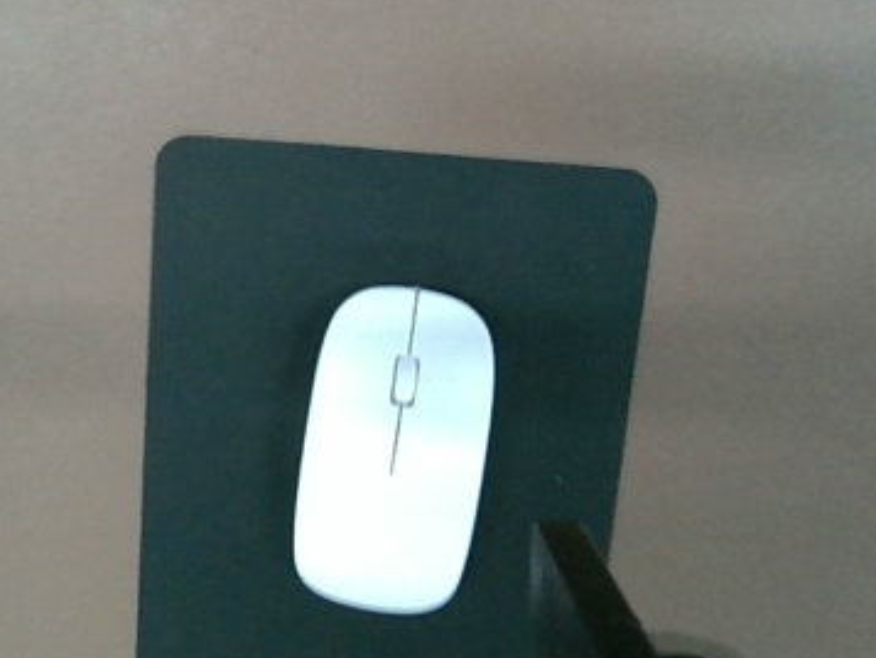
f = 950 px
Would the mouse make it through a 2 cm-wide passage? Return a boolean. false
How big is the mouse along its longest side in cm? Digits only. 11.3
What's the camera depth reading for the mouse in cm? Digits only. 29.9
